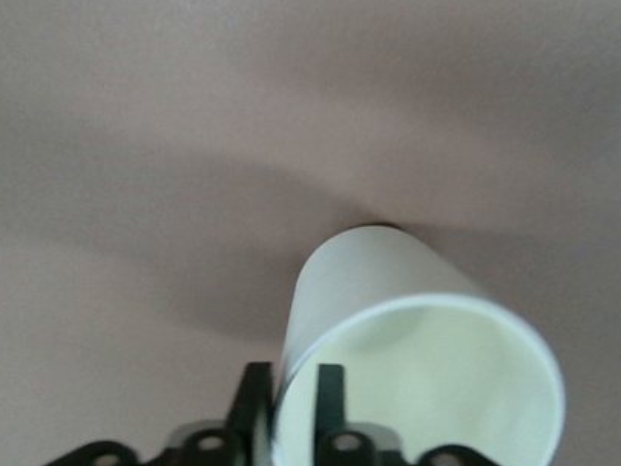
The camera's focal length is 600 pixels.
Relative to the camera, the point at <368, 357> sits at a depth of 23.5 centimeters.
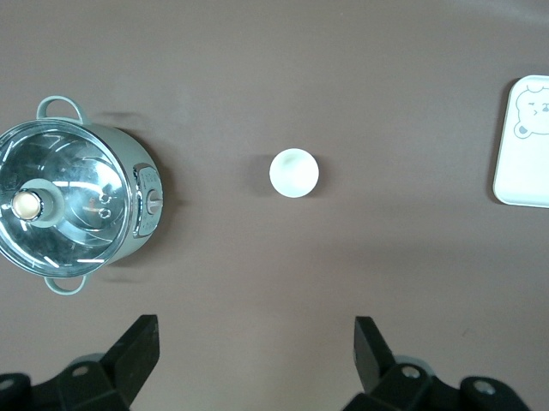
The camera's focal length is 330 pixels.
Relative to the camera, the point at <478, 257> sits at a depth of 61.2 centimeters.
